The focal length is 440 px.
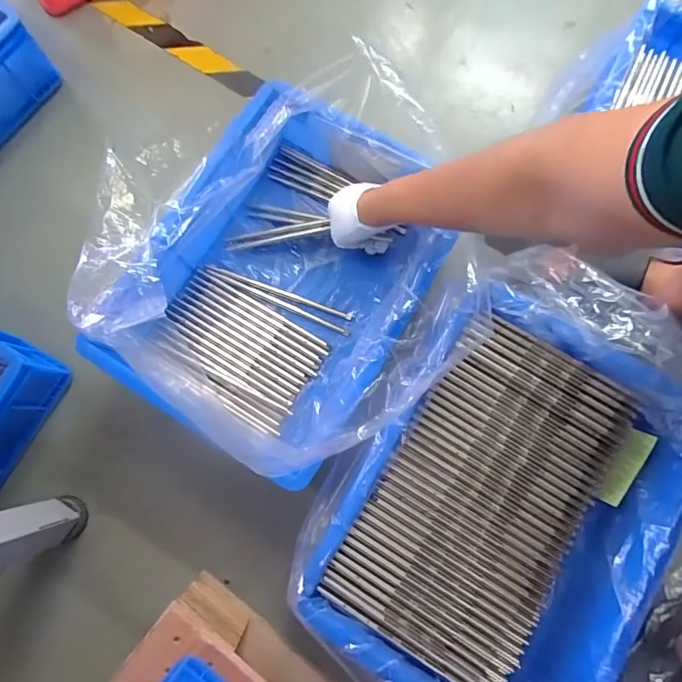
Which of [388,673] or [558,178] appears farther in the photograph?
[388,673]

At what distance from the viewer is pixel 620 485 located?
51.4cm

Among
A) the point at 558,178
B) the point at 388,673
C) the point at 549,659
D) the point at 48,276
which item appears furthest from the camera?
the point at 48,276

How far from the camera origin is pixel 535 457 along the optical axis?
49.4cm

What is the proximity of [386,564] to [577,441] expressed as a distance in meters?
0.251

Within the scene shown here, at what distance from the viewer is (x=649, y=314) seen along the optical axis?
47.6cm

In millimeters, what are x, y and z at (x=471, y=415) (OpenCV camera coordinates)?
(148, 85, 504)

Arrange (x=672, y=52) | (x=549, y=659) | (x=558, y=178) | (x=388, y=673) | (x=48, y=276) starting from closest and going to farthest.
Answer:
(x=558, y=178) → (x=388, y=673) → (x=549, y=659) → (x=672, y=52) → (x=48, y=276)

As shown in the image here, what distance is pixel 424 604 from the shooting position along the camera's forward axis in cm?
46.9

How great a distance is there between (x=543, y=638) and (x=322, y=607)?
0.266 meters

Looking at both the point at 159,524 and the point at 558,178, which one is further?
the point at 159,524

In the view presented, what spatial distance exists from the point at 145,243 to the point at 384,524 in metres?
0.414

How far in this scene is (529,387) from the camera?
50.2 cm

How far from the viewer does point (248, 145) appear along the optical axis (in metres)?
0.526

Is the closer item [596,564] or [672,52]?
[596,564]

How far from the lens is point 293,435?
559 millimetres

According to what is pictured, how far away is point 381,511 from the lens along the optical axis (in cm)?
48.7

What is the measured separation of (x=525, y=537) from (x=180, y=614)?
0.364 m

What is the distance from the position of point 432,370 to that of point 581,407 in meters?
0.191

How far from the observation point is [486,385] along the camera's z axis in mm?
507

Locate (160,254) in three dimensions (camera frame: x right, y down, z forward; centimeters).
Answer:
(-20.9, -10.0, 51.5)

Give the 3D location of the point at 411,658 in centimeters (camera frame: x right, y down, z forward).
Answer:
(7.2, 32.5, 45.5)

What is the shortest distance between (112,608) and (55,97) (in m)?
0.755
